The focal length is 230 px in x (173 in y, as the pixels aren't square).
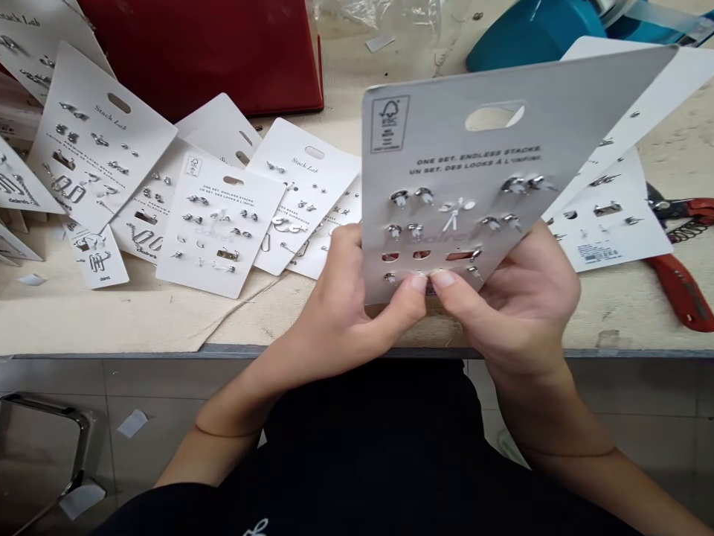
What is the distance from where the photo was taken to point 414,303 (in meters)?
0.12

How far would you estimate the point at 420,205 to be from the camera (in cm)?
9.3

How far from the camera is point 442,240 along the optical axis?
112mm

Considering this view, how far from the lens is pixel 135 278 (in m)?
0.19

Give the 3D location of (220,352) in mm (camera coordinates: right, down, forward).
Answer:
(-129, 105, 204)

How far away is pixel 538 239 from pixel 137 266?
11.50 inches

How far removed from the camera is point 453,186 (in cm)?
8.7

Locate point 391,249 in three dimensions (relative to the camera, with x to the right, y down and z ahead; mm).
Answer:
(16, -11, 113)

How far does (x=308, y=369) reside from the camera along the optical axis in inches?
5.16

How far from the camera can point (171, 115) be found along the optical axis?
0.499 ft

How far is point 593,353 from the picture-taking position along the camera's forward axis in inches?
8.87

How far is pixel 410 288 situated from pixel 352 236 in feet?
0.17

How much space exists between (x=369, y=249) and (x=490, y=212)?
1.97 inches

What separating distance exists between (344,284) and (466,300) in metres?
0.06

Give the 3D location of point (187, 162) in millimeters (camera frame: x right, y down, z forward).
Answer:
(-116, -96, 145)

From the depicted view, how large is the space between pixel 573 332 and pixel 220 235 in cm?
30.5

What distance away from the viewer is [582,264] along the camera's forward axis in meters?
0.20
